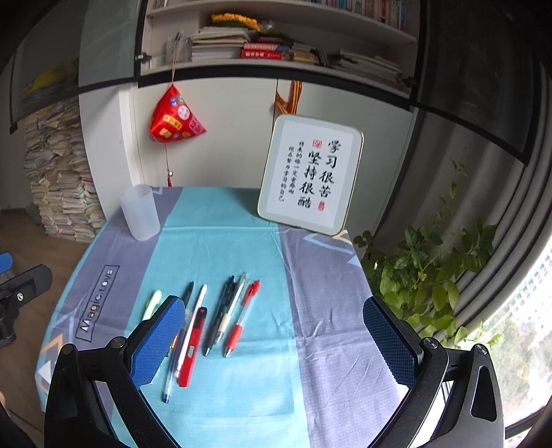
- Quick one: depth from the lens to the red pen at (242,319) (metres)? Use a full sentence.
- The red pen at (242,319) lies at roughly 0.288 m from the camera.
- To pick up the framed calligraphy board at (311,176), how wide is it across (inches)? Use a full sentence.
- The framed calligraphy board at (311,176) is roughly 7.7 in across.
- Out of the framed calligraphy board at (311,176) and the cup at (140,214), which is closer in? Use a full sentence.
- Depth-wise, of the framed calligraphy board at (311,176) and the cup at (140,214), the nearer is the cup.
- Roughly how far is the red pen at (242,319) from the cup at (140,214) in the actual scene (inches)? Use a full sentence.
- The distance separating the red pen at (242,319) and the cup at (140,214) is roughly 10.8 in.
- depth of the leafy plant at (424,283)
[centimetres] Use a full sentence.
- The leafy plant at (424,283) has a depth from the camera of 49.4 cm.
